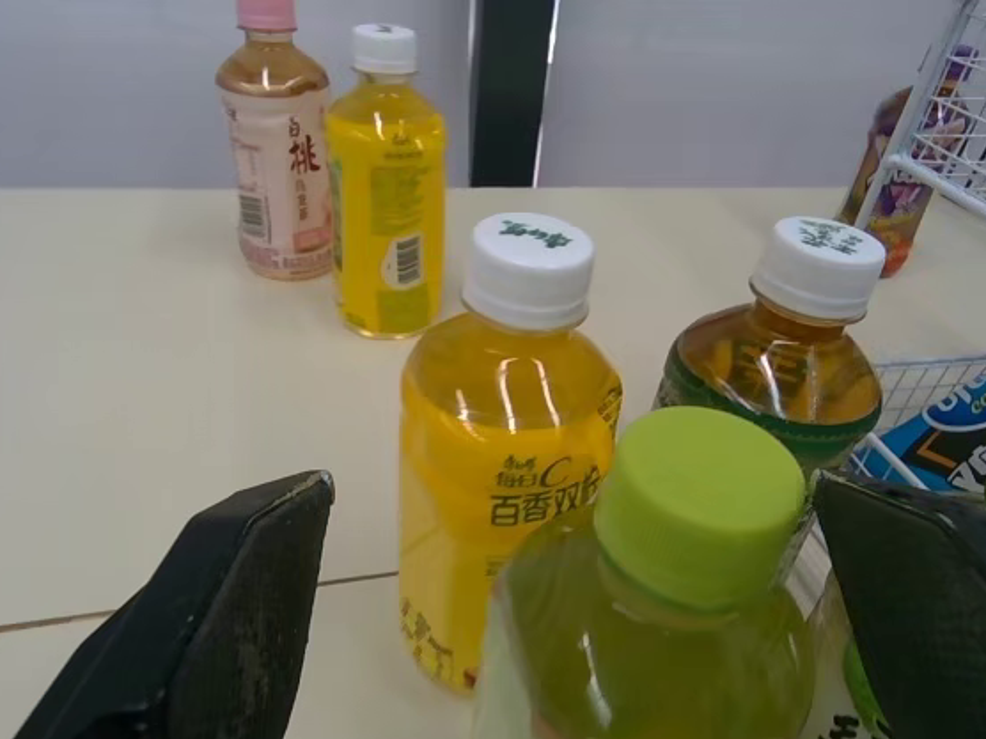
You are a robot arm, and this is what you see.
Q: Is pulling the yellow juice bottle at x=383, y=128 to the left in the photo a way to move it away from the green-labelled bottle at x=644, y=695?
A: yes
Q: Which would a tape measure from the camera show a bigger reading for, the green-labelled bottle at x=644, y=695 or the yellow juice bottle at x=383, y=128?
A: the yellow juice bottle
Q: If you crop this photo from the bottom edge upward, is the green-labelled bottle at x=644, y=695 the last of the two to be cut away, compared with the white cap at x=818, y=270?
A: no
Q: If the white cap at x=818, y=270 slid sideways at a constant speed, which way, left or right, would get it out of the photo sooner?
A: right
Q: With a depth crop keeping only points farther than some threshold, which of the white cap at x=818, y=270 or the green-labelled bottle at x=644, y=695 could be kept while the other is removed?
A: the white cap
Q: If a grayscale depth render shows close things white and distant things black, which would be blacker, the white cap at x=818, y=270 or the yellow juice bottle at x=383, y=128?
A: the yellow juice bottle
